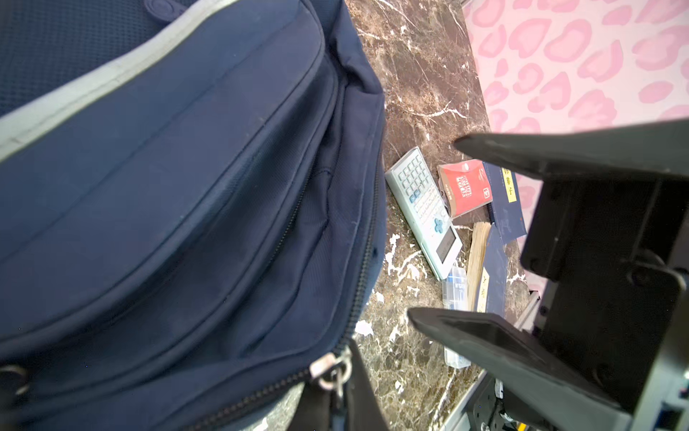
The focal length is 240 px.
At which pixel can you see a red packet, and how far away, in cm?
[465, 187], 43.5 cm

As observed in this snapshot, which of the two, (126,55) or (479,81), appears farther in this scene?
(479,81)

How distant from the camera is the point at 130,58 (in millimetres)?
89

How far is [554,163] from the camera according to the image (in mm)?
93

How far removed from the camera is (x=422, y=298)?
12.74 inches

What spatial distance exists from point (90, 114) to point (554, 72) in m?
0.769

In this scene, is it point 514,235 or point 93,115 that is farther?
point 514,235

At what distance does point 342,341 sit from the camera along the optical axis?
0.082 metres

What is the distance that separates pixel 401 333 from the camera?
0.289 metres

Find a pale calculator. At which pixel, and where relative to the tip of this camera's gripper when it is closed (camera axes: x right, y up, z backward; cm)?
[424,213], offset (12.2, 5.3, -23.5)

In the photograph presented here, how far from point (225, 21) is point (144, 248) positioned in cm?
10.3

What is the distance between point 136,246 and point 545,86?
2.519 feet

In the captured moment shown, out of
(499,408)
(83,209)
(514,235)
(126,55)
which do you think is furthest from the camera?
(514,235)

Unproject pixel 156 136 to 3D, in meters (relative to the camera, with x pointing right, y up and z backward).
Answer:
(-0.063, 0.026, -0.085)

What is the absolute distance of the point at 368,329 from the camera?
25.9 centimetres

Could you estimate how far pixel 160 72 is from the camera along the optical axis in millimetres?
92

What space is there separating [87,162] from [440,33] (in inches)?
23.95

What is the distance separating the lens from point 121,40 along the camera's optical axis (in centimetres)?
9.5

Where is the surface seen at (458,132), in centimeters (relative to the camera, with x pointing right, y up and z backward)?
(24.2, 15.2, -47.3)
